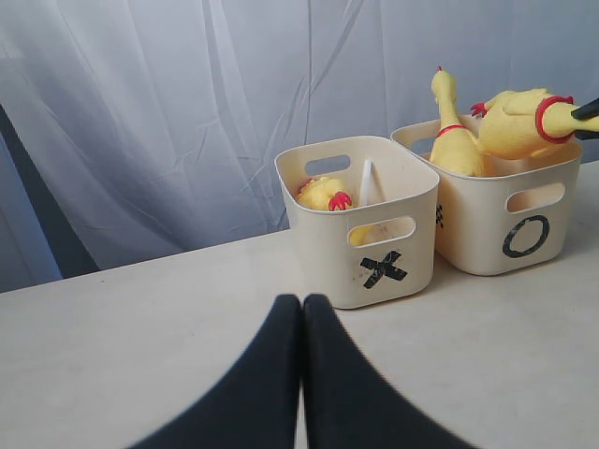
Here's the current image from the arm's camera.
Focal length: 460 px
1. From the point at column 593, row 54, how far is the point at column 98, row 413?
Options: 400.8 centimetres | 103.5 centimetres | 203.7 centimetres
103.5 centimetres
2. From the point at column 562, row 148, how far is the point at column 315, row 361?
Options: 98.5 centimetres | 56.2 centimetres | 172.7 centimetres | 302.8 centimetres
56.2 centimetres
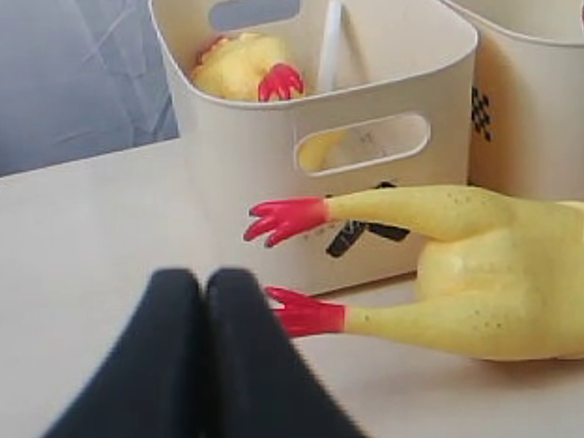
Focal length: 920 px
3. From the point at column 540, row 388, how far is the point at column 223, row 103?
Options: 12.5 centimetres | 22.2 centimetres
22.2 centimetres
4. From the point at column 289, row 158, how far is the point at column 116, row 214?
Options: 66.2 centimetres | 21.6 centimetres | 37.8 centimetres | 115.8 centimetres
21.6 centimetres
